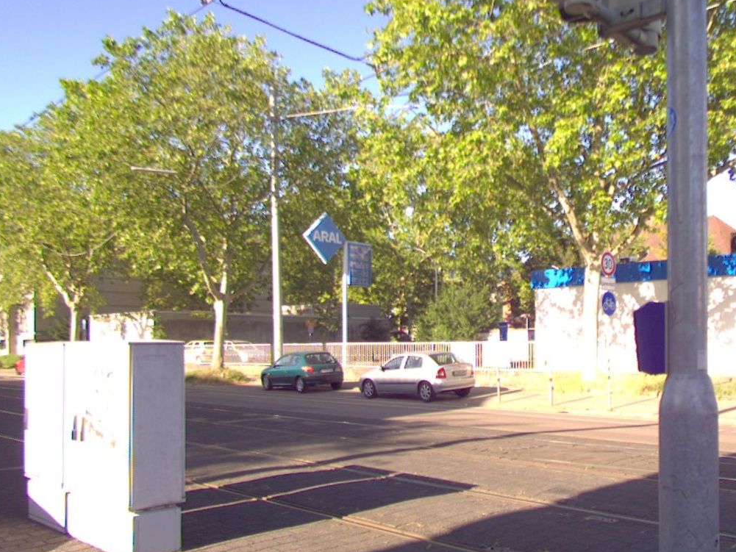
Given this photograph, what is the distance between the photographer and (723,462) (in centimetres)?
784

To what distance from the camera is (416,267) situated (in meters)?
57.7

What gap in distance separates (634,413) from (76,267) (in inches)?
1827

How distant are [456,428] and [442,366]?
29.5 feet

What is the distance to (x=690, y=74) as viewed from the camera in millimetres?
1788

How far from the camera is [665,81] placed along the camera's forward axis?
184cm

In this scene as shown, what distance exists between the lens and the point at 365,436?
11.3 metres

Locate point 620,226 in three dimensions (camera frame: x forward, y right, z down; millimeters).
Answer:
(20494, 7316, -1440)

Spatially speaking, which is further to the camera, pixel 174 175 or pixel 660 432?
pixel 174 175

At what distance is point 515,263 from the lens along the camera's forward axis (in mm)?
58338

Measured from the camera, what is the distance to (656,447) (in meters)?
9.09

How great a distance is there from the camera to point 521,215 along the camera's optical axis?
81.4ft

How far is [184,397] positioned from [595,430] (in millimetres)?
8825

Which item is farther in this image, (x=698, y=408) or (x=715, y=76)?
(x=698, y=408)

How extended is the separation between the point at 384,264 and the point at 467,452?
49.7 m

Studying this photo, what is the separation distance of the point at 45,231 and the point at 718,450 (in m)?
42.5

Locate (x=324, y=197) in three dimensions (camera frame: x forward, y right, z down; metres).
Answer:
(36.45, -1.92, -3.61)

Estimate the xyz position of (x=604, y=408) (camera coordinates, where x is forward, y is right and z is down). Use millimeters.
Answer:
(17251, 5810, 3160)

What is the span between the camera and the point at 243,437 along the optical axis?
11446mm

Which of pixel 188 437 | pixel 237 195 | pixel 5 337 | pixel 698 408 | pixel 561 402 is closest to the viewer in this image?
pixel 188 437

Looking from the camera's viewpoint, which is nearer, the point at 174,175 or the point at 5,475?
the point at 5,475

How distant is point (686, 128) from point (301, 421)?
12732mm

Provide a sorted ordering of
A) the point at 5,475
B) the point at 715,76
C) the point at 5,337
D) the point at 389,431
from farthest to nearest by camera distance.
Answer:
the point at 5,337 → the point at 389,431 → the point at 5,475 → the point at 715,76
